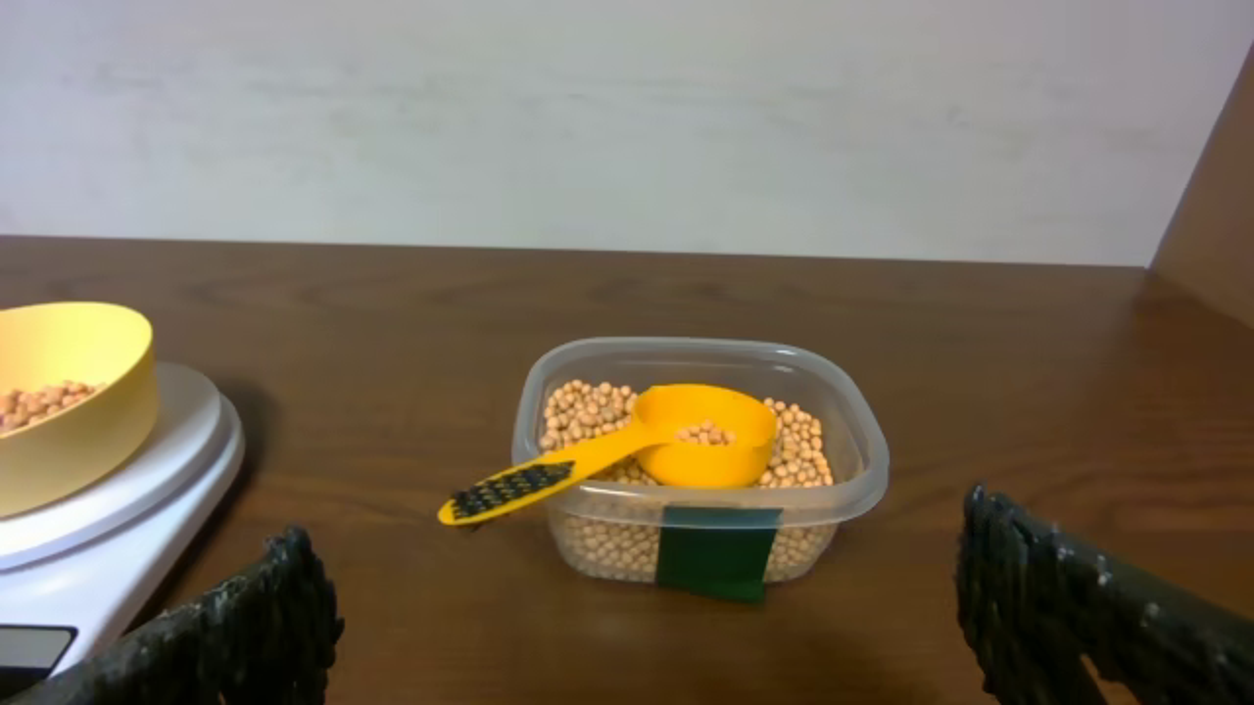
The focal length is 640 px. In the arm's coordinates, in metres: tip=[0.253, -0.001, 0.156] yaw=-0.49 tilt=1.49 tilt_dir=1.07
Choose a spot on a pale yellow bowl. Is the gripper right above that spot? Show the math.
Pale yellow bowl: pixel (98, 423)
Going straight down, the gripper lands: below the picture
Gap right in the picture ≈ -0.215 m
Gap up in the picture ≈ 0.148 m
Picture right, in the arm's axes = (cos(yaw), sin(yaw)) = (cos(-0.49), sin(-0.49)) = (0.882, -0.471)
Picture up, in the arm's axes = (-sin(yaw), cos(yaw)) = (0.471, 0.882)
Move = gap right × picture right + gap up × picture up = -0.215 × (0.882, -0.471) + 0.148 × (0.471, 0.882) = (-0.120, 0.232) m
Target = tip + move = (0.253, -0.001) + (-0.120, 0.232) = (0.133, 0.231) m
Distance to move = √((-0.120)² + 0.232²) = 0.261 m
Lined up (within 0.02 m)? 0.261 ≥ 0.02, so no
